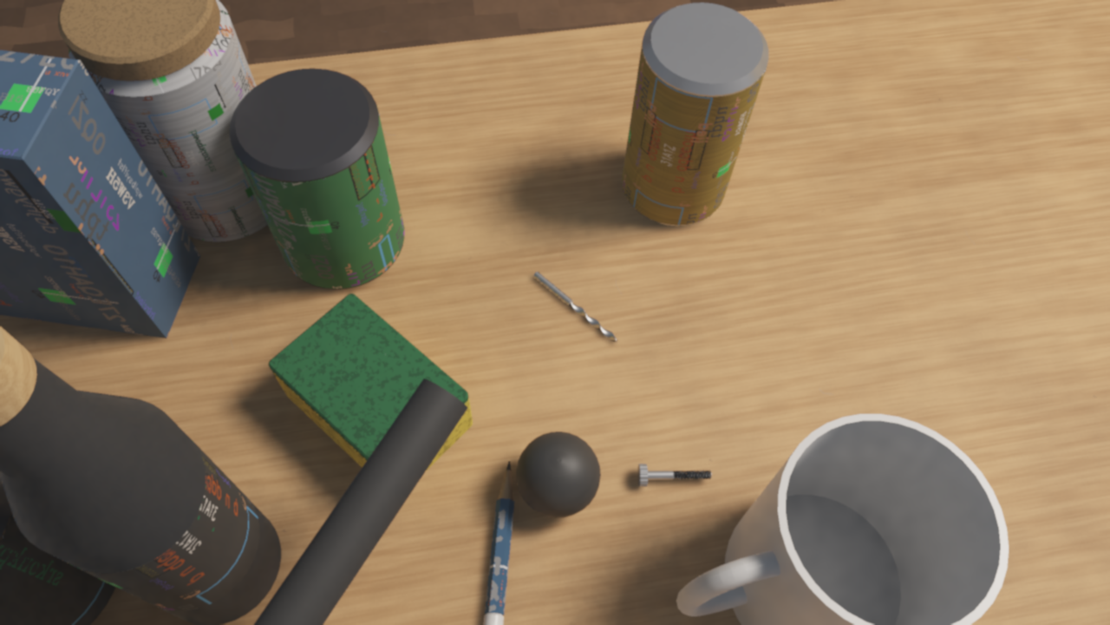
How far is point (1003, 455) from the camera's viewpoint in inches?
18.38

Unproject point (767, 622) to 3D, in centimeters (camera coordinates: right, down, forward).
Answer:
(9.6, 13.9, 38.6)

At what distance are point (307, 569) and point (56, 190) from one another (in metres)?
0.200

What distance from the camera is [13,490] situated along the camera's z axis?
0.891 feet

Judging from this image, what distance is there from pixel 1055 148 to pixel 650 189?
0.944 ft

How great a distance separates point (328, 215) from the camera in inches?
17.32

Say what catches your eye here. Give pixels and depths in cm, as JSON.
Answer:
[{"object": "sponge", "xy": [358, 377], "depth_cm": 43.5}, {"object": "pencil", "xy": [499, 553], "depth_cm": 42.5}]

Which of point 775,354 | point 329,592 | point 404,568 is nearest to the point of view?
point 329,592

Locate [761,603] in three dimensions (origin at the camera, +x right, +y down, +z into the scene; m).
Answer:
(0.092, 0.129, 0.380)

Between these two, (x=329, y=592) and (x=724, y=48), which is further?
(x=724, y=48)

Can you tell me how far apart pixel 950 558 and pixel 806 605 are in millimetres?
84

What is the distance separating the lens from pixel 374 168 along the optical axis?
0.439 m

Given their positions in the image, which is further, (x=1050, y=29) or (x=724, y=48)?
(x=1050, y=29)

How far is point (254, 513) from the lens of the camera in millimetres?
396

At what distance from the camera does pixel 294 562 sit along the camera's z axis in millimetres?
429

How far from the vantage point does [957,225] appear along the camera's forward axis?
21.29 inches

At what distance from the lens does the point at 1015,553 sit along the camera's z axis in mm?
441

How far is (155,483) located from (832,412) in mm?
343
